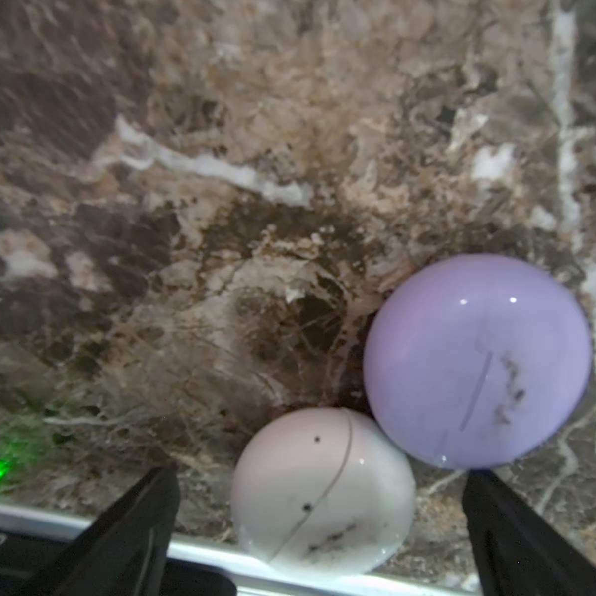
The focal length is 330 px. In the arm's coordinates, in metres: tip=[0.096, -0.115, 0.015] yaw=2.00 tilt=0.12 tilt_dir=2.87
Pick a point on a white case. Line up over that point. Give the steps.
White case: at (320, 496)
Where the gripper would land: (320, 486)
Offset right in the picture ≈ -0.001 m
Offset up in the picture ≈ 0.012 m (as if seen from straight overhead; perspective puts the point's pixel below the landing spot)
Picture right, in the arm's axes = (cos(yaw), sin(yaw)) = (cos(2.00), sin(2.00)) = (-0.416, 0.909)
Picture up, in the arm's axes = (-sin(yaw), cos(yaw)) = (-0.909, -0.416)
Move = offset right · picture right + offset up · picture up = -0.001 · (-0.416, 0.909) + 0.012 · (-0.909, -0.416) = (-0.010, -0.006) m
Goal = tip + move = (0.096, -0.115) + (-0.010, -0.006) = (0.086, -0.121) m
Distance to move = √((-0.010)² + (-0.006)²) = 0.012 m
Already lined up (within 0.02 m)? 0.012 < 0.02, so yes
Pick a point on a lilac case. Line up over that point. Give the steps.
Lilac case: at (476, 361)
Where the gripper would land: (320, 486)
Offset right in the picture ≈ 0.030 m
Offset up in the picture ≈ 0.047 m
Picture right, in the arm's axes = (cos(yaw), sin(yaw)) = (cos(2.00), sin(2.00)) = (-0.416, 0.909)
Picture up, in the arm's axes = (-sin(yaw), cos(yaw)) = (-0.909, -0.416)
Move = offset right · picture right + offset up · picture up = 0.030 · (-0.416, 0.909) + 0.047 · (-0.909, -0.416) = (-0.055, 0.008) m
Goal = tip + move = (0.096, -0.115) + (-0.055, 0.008) = (0.041, -0.107) m
Distance to move = √((-0.055)² + 0.008²) = 0.056 m
Already lined up (within 0.02 m)? 0.056 ≥ 0.02, so no
